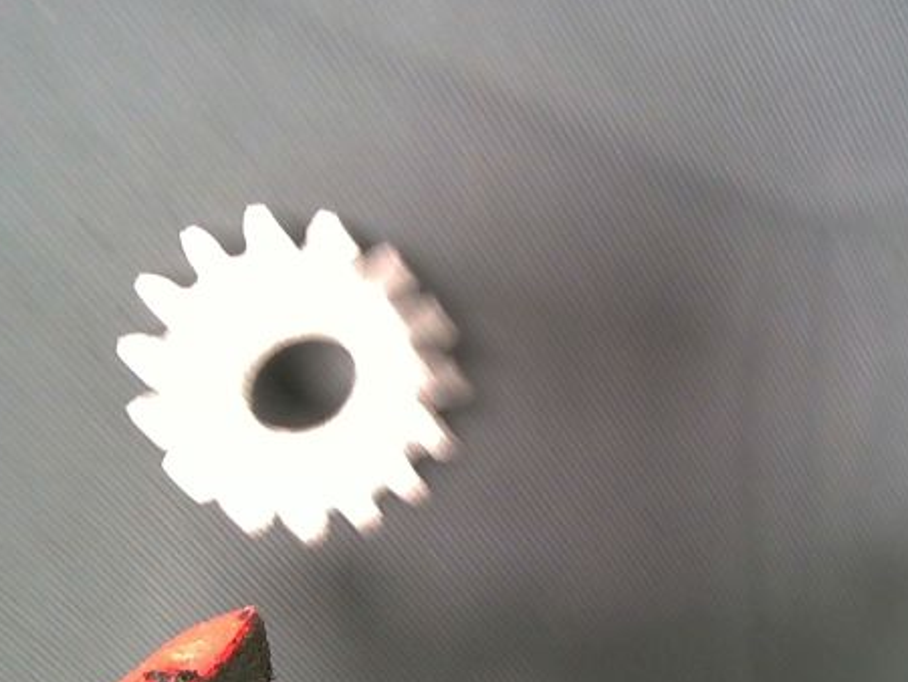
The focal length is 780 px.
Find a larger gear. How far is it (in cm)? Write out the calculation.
Position in the image: (277, 297)
Endpoints: (166, 453), (416, 290)
Apparent span = √((416 - 166)² + (453 - 290)²) = 298 px
Real span ≈ 4.3 cm
Depth = focal length × real span / apparent span = 780 × 4.3 / 298 = 11.3 cm
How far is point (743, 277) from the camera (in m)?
0.14
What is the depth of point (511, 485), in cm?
13.7
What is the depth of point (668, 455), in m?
0.14
